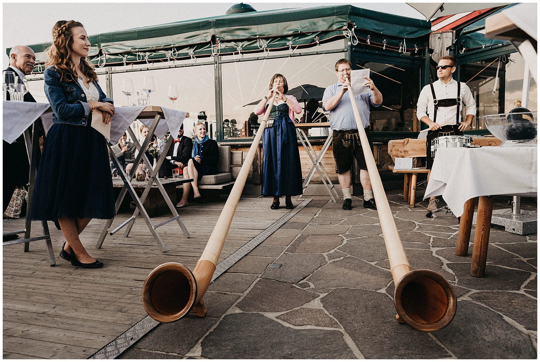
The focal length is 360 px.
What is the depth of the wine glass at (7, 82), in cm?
251.4
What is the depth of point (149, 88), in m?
3.12
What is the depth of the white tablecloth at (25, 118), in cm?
218.6
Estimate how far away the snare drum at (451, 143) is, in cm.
296.1
